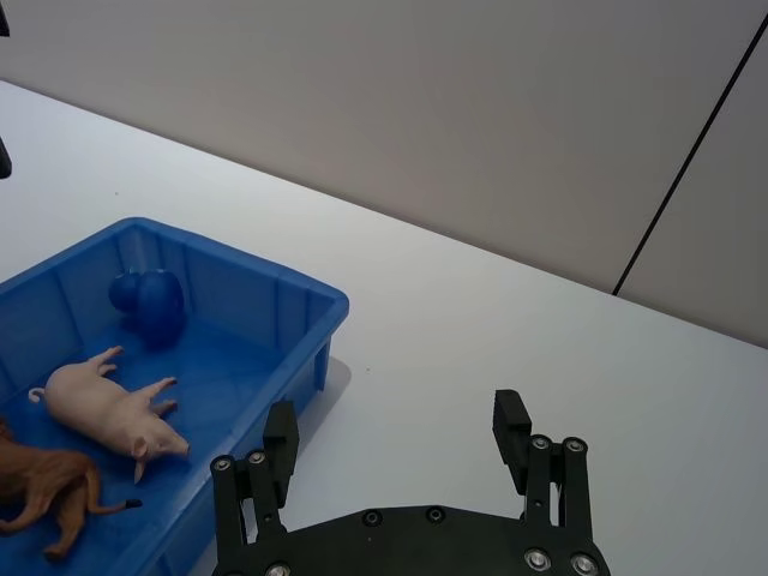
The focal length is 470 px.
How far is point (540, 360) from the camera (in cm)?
38.0
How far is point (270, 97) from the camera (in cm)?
52.6
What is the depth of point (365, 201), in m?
0.54
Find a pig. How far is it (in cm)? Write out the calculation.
Pixel: (121, 419)
Edges: (71, 365), (186, 456)
Size in pixels = sqrt((186 - 71)**2 + (456 - 365)**2) = 147 px
True size ~ 8.7 cm
Distance = focal length * true size / size in pixels = 470 * 8.7 / 147 = 27.8 cm
